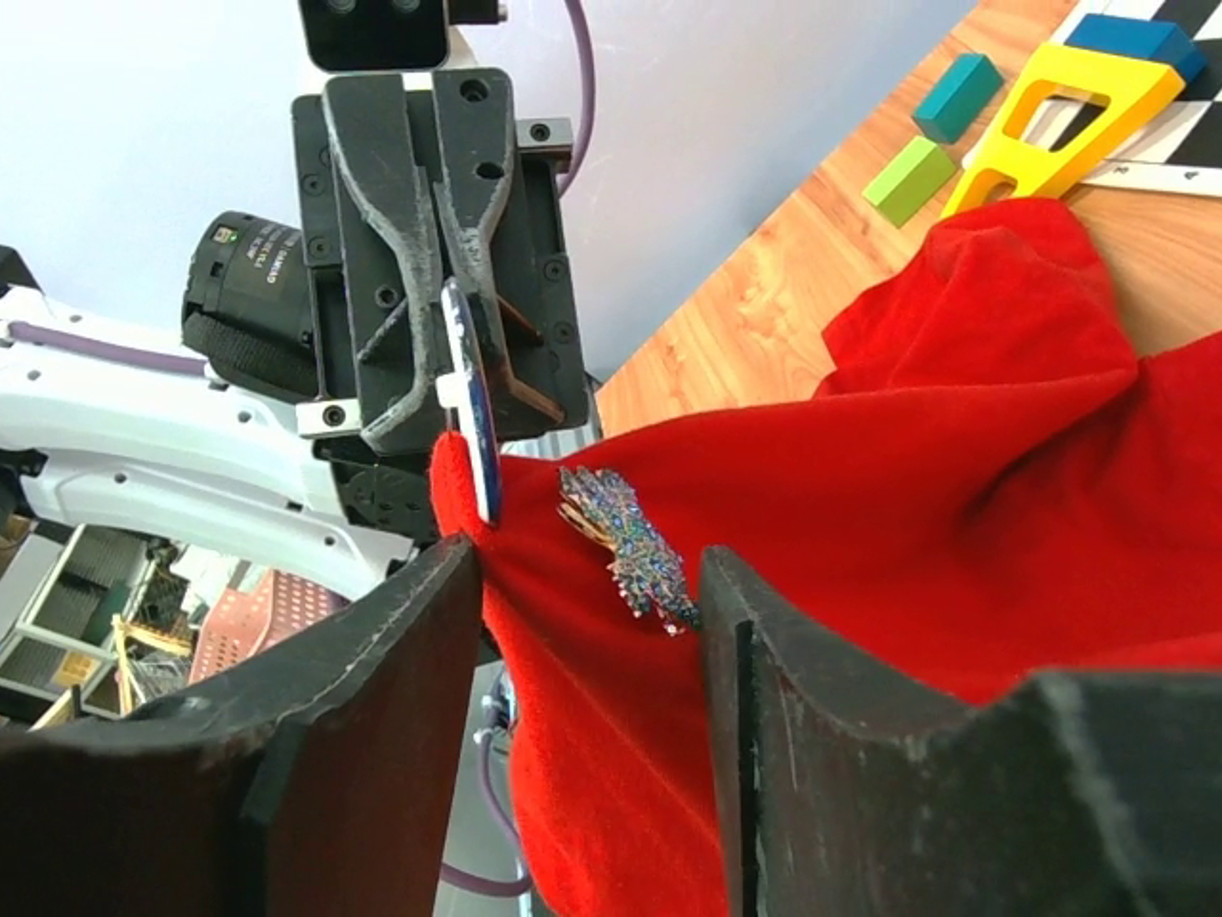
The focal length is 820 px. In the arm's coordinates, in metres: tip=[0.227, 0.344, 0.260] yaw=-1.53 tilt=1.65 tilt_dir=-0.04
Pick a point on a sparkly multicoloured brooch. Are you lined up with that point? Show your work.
Sparkly multicoloured brooch: pixel (629, 541)
Where the gripper would land if it went straight down: (629, 579)
Offset right in the image ≈ -0.002 m
Offset up in the image ≈ 0.010 m
Image right, in the arm's axes = (cos(yaw), sin(yaw)) = (cos(-1.53), sin(-1.53)) = (0.041, -0.999)
Image up, in the arm's axes = (-sin(yaw), cos(yaw)) = (0.999, 0.041)
Move = offset right × image right + offset up × image up = -0.002 × (0.041, -0.999) + 0.010 × (0.999, 0.041) = (0.010, 0.002) m
Target = tip + move = (0.227, 0.344) + (0.010, 0.002) = (0.237, 0.346) m
Length of the move = √(0.010² + 0.002²) = 0.010 m
Lined up (within 0.02 m)? 0.010 < 0.02, so yes
